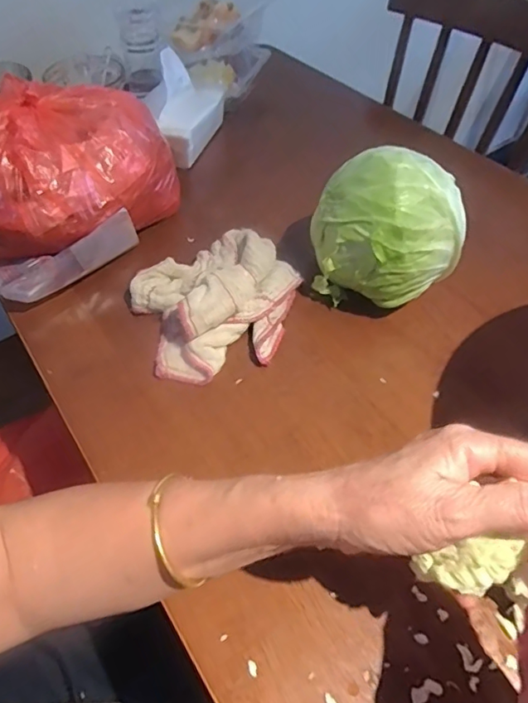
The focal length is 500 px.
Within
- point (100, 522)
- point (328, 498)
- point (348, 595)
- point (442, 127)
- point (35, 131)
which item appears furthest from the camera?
point (442, 127)

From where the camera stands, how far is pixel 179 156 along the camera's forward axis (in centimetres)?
59.5

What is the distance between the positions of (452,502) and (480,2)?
2.379ft

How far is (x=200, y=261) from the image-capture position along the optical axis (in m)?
0.491

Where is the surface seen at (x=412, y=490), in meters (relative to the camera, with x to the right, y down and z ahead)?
(0.068, 0.064, 0.246)

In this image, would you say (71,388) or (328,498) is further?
(71,388)

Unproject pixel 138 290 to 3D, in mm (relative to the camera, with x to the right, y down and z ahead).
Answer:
(-119, -59, 462)

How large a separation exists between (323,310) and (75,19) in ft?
1.615

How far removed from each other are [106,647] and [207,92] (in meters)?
0.658

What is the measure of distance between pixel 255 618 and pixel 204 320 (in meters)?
0.224

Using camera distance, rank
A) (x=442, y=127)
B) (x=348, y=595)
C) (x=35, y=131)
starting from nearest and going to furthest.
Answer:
(x=348, y=595) → (x=35, y=131) → (x=442, y=127)

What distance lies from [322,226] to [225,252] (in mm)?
106

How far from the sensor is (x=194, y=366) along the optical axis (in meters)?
0.430

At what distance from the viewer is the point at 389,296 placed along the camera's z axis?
1.496 ft

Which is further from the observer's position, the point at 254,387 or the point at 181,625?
the point at 254,387

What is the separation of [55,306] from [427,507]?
0.391 m

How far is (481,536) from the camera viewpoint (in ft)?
0.824

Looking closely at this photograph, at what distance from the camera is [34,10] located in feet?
1.706

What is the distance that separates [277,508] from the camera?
266 mm

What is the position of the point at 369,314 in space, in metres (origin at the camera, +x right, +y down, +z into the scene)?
(0.099, -0.037, 0.485)

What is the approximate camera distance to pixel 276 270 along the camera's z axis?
18.87 inches

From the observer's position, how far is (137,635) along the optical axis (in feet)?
1.772

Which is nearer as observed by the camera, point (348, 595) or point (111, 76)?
point (348, 595)
